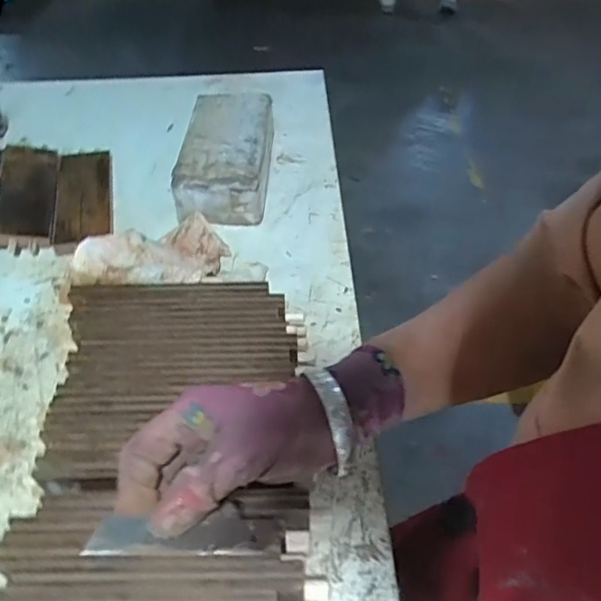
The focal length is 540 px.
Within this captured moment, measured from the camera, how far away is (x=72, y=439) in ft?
1.29

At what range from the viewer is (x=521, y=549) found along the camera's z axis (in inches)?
8.65

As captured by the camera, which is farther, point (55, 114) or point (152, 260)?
point (55, 114)

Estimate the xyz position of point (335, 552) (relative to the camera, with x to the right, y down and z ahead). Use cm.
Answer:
(2.6, 18.8, 40.1)

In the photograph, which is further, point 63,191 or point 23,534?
point 63,191

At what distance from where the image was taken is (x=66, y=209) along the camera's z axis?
2.157 feet

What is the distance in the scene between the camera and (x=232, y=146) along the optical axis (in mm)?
650

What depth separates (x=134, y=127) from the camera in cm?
81.3

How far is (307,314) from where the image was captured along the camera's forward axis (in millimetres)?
555

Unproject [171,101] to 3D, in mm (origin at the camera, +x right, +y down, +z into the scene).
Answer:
(-193, -298, 801)

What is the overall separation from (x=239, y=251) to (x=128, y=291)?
0.16 metres

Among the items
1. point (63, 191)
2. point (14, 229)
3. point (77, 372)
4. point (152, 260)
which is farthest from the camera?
point (63, 191)

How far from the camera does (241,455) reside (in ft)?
0.86

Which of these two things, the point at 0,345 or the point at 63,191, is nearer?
the point at 0,345

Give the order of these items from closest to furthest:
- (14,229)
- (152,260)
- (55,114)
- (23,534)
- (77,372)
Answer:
(23,534) → (77,372) → (152,260) → (14,229) → (55,114)

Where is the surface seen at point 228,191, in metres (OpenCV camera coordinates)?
(-0.082, -0.125, 0.612)

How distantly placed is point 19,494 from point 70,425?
0.09 meters

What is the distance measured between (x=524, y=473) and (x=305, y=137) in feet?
2.20

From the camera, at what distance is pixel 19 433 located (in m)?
0.47

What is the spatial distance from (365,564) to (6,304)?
448 mm

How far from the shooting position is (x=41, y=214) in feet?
2.13

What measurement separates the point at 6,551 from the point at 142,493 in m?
0.15

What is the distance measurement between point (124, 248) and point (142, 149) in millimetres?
348
